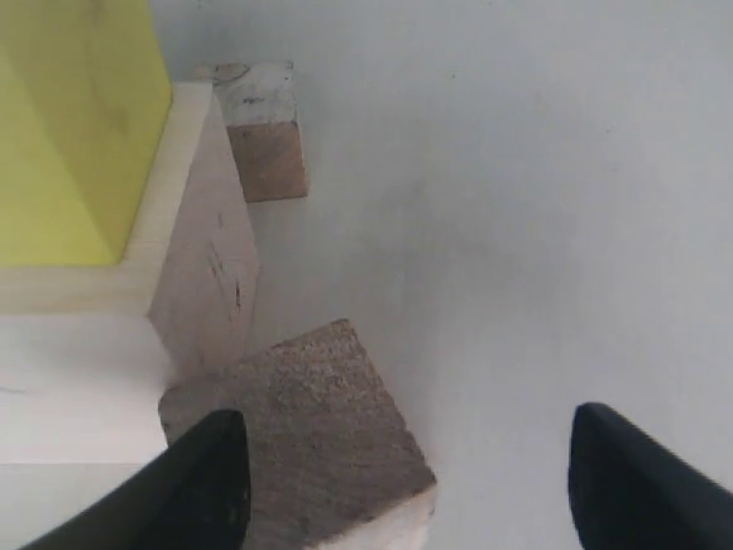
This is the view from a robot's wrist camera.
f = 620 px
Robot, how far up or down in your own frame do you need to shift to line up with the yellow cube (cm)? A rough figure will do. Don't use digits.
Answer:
seven centimetres up
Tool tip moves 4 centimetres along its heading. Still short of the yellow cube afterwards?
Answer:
no
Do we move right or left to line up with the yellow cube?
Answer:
left
